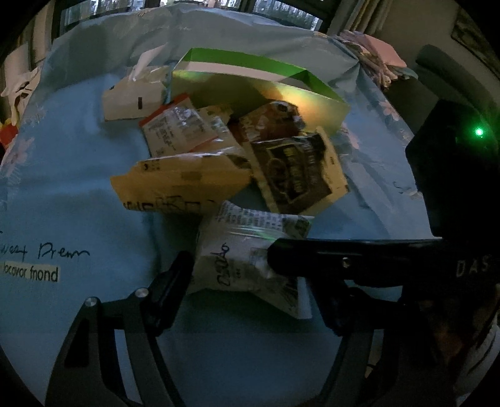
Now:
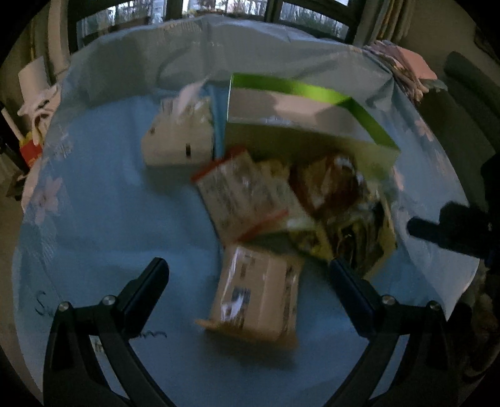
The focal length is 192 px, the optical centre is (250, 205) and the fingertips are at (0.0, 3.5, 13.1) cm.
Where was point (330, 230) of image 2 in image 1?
[260, 154]
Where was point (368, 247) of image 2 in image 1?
[309, 178]
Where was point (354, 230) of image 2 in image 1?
[286, 154]
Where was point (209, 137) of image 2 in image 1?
[160, 91]
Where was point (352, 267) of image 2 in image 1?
[288, 194]
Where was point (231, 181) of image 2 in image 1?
[170, 119]
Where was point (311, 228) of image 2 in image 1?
[240, 152]
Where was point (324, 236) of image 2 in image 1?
[253, 158]
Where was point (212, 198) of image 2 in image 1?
[152, 134]
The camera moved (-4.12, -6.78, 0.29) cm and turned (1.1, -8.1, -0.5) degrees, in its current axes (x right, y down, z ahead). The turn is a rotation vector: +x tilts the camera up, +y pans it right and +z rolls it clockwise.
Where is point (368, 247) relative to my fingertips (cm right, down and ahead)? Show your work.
In image 1: (309, 178)
Lens distortion: too large to triangulate
Depth: about 17.4 cm
Right of the camera: about 12.7 cm
Down from the camera: about 4.5 cm
From the fingertips = (right, down, depth) - fingertips = (12.7, 4.5, 17.4) - (0.0, 3.5, 13.1) = (12.7, 1.0, 4.3) cm
Between the fingers? no
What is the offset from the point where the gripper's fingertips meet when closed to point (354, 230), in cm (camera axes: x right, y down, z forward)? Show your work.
In image 1: (286, 154)
Lens distortion: too large to triangulate
Depth: about 16.3 cm
Right of the camera: about 9.9 cm
Down from the camera: about 2.4 cm
From the fingertips = (right, down, depth) - fingertips = (9.9, 2.4, 16.3) - (0.0, 3.5, 13.1) = (9.9, -1.1, 3.2) cm
Between the fingers? no
